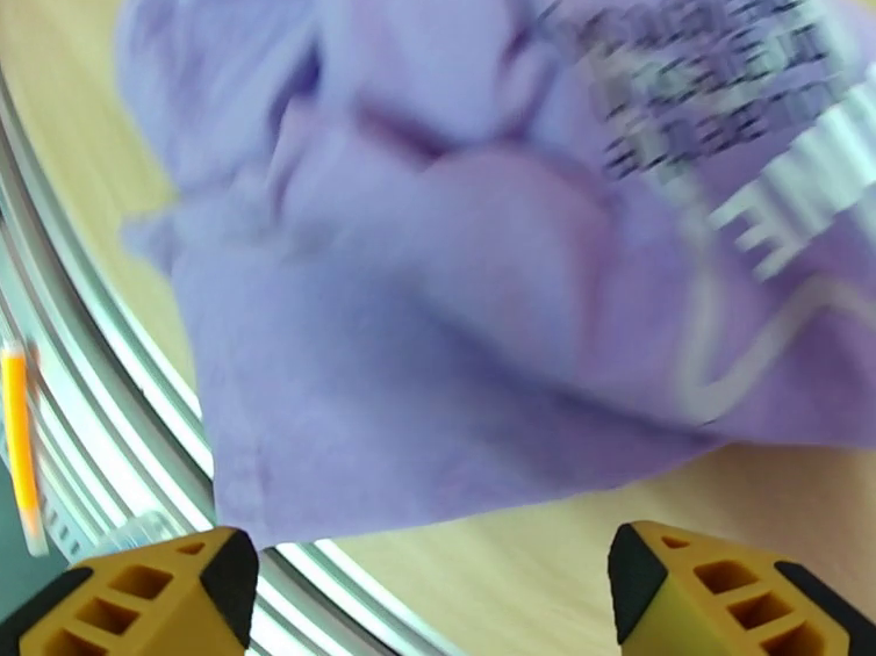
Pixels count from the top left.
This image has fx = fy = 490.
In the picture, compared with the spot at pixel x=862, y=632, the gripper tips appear higher.
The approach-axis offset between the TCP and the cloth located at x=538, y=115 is 0.113 m.
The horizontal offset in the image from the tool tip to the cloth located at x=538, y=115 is 0.037 m right.
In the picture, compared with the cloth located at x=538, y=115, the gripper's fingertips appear lower.
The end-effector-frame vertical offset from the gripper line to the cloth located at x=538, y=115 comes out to 0.075 m up.
